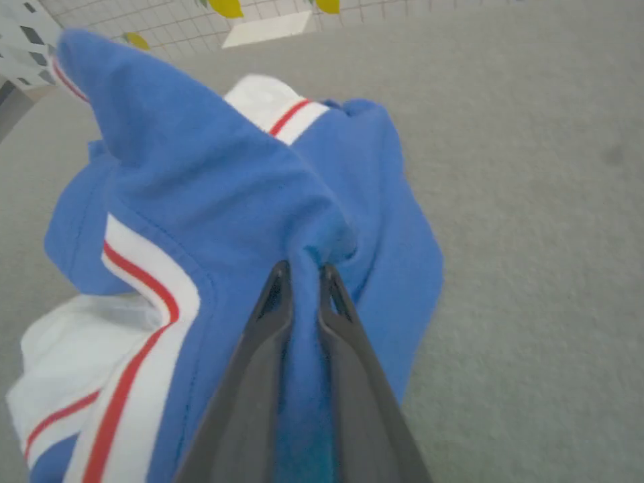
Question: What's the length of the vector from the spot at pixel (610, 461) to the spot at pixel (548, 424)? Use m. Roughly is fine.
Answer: 0.02 m

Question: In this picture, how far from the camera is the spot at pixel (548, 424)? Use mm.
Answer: 127 mm

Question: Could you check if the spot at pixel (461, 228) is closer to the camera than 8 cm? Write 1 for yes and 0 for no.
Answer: 0

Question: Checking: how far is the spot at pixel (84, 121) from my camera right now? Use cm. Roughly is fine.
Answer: 34 cm

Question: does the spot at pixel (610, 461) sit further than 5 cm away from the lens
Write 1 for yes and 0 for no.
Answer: 1

